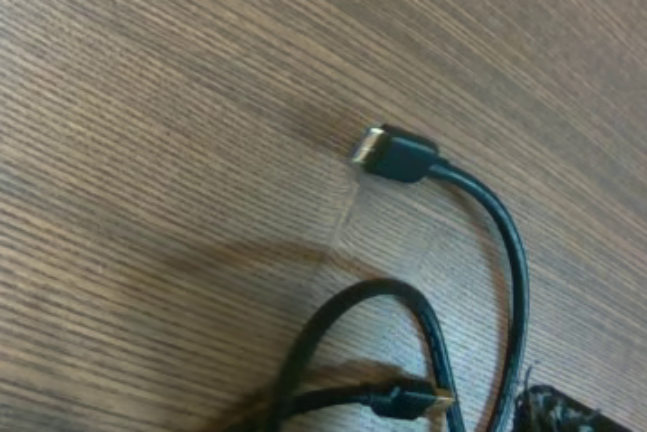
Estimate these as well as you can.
alignment offset from the tool axis to the plug near [394, 154]: right 0.049m, up 0.002m
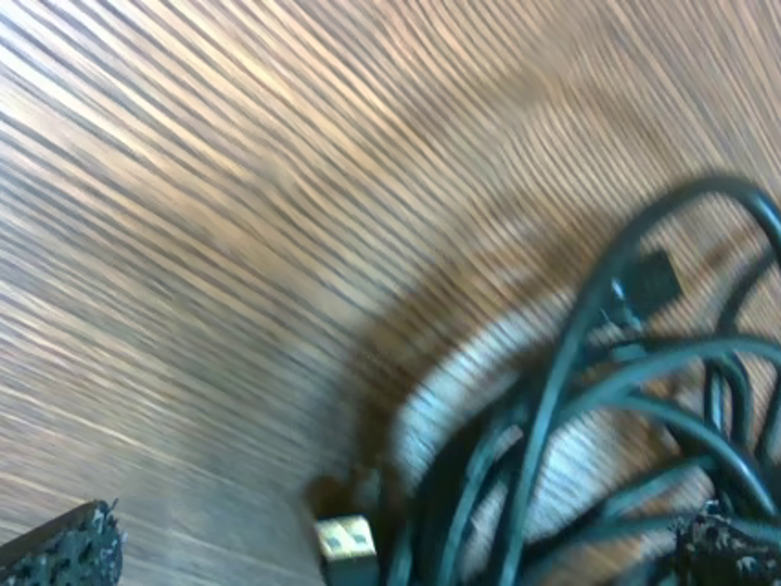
alignment offset from the tool axis to the plug near [352, 568]: left 0.012m, down 0.036m
